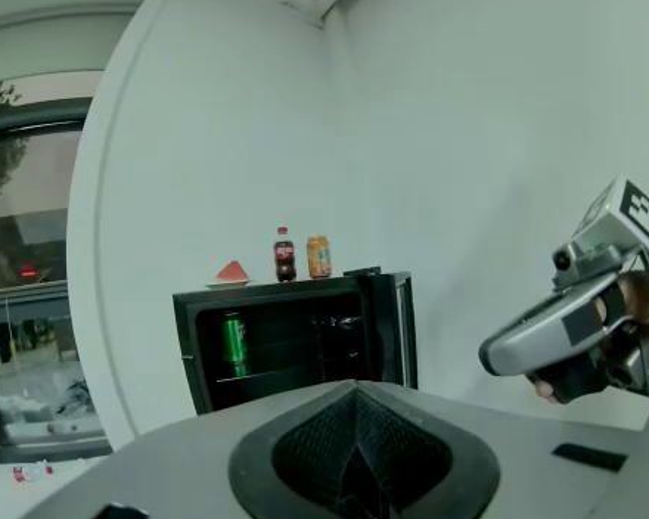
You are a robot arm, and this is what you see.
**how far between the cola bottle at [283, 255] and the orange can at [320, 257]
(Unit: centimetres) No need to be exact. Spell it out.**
Eleven centimetres.

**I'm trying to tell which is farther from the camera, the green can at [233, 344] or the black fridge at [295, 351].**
The black fridge.

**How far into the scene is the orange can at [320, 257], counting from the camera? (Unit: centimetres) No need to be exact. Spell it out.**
Sixty centimetres.

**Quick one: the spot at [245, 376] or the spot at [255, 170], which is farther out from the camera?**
The spot at [255, 170].

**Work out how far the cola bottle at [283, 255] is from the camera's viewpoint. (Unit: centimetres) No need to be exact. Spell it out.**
Sixty-two centimetres.

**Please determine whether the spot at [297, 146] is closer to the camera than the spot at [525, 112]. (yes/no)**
No.

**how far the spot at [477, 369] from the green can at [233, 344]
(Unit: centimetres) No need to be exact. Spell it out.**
Seventy centimetres.

